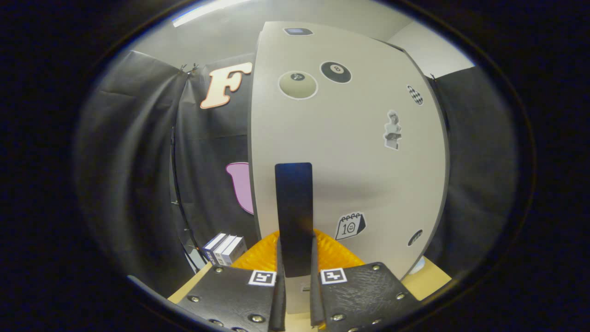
the depth at the surface at (225, 192)? [centimeters] 41.0 cm.
Estimate how far from the lens the surface at (297, 235) is. [centimeters] 12.7 cm.
Between the surface at (303, 227) and the surface at (225, 192), what's the distance? [centimeters] 36.1 cm.
From where this photo was taken, how far away is the surface at (303, 227)? [centimeters] 12.7 cm.
